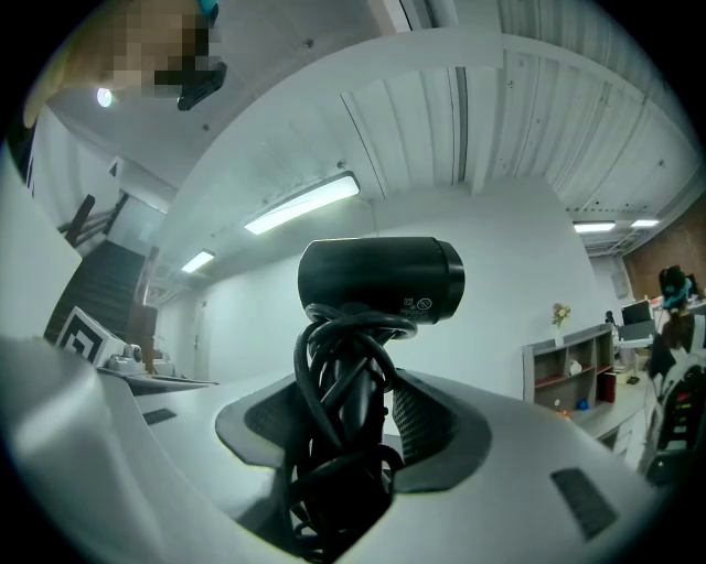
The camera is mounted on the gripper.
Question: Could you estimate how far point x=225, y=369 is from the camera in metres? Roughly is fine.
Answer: 1.91 m.

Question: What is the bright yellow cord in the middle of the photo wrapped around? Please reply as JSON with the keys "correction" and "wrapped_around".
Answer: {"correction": "The cord is black, not bright yellow.", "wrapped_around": "the handle below the cylindrical object"}

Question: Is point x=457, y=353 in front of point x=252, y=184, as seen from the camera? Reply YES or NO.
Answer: YES.

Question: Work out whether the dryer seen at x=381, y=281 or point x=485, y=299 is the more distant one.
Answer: Point x=485, y=299.

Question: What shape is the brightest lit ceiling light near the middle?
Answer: It is a long, narrow rectangle.

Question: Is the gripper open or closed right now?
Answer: Partly open, around a handle

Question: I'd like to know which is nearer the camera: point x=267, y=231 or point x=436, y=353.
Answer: Point x=436, y=353.

